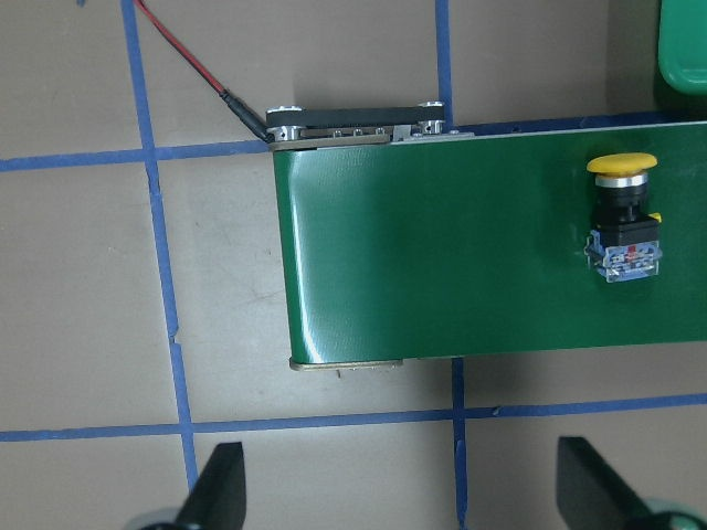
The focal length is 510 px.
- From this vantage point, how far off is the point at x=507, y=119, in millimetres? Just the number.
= 400
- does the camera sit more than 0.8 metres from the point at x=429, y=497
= nope
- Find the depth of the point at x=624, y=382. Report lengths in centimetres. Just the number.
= 43.8
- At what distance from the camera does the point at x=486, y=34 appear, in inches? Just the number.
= 15.4
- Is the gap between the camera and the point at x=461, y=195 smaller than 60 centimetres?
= yep
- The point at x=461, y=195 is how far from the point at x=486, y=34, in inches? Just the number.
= 5.6
